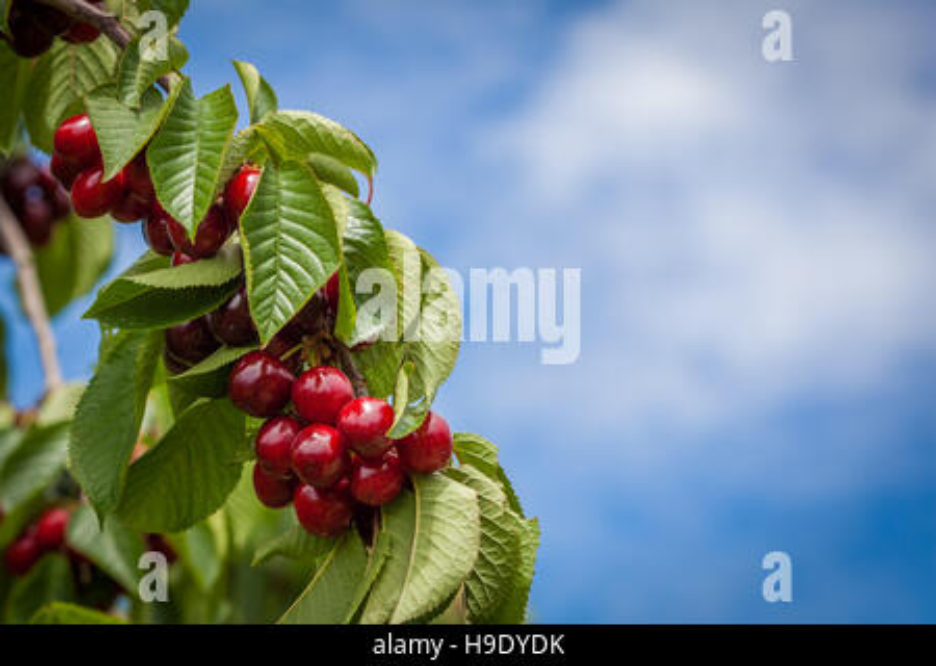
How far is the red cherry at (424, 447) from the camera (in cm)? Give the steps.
Opposite edges: (429, 412), (428, 474)
True size: about 2.3 cm
Size in pixels = sqrt((429 - 428)^2 + (474 - 412)^2) = 62 px
Focal length: about 2500 px
Depth = focal length * true size / size in pixels = 2500 * 2.3 / 62 = 92.7 cm
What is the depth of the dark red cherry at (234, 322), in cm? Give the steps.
Opposite edges: (237, 291), (253, 345)
True size: about 2.1 cm
Size in pixels = sqrt((253 - 237)^2 + (345 - 291)^2) = 56 px
Depth = focal length * true size / size in pixels = 2500 * 2.1 / 56 = 93.8 cm
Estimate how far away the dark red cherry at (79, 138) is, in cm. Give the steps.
Opposite edges: (82, 114), (82, 168)
True size: about 2.1 cm
Size in pixels = 168 - 114 = 54 px
Depth = focal length * true size / size in pixels = 2500 * 2.1 / 54 = 97.2 cm
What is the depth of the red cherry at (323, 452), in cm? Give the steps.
Opposite edges: (319, 423), (319, 488)
True size: about 2.4 cm
Size in pixels = 488 - 423 = 65 px
Depth = focal length * true size / size in pixels = 2500 * 2.4 / 65 = 92.3 cm
